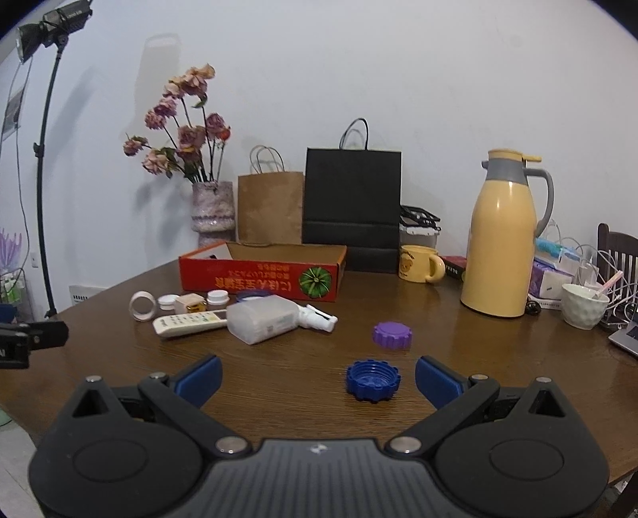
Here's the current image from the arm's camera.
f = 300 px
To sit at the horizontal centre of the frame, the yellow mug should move left.
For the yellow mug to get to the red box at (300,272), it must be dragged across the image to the left.
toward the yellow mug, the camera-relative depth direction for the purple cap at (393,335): farther
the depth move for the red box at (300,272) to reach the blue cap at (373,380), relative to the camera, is closer
